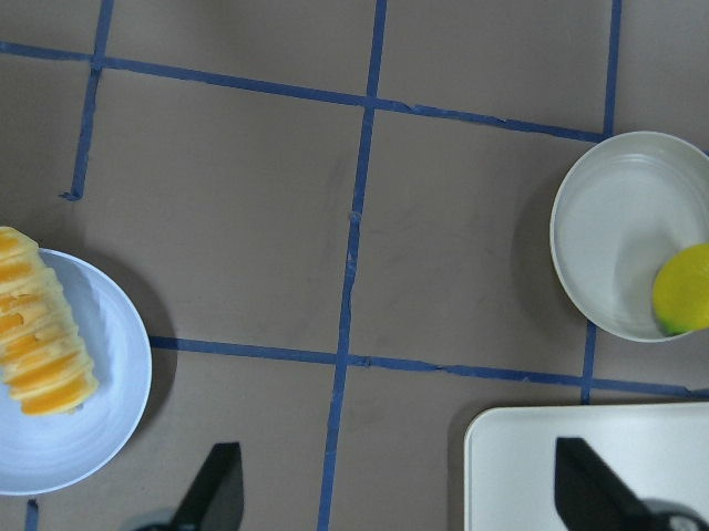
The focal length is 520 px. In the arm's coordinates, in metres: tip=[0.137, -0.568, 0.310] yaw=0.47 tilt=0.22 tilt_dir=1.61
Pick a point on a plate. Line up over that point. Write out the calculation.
Plate: pixel (632, 205)
Going straight down, the gripper lands at: (340, 358)
Gap right in the image ≈ 0.283 m
Gap up in the image ≈ 0.140 m
Image right, in the arm's axes = (cos(yaw), sin(yaw)) = (cos(0.47), sin(0.47)) = (0.892, 0.453)
Image up, in the arm's axes = (-sin(yaw), cos(yaw)) = (-0.453, 0.892)
Move = gap right × image right + gap up × image up = 0.283 × (0.892, 0.453) + 0.140 × (-0.453, 0.892) = (0.189, 0.253) m
Target = tip + move = (0.137, -0.568) + (0.189, 0.253) = (0.326, -0.315) m
Distance to move = √(0.189² + 0.253²) = 0.316 m
Already lined up (within 0.02 m)? 0.316 ≥ 0.02, so no
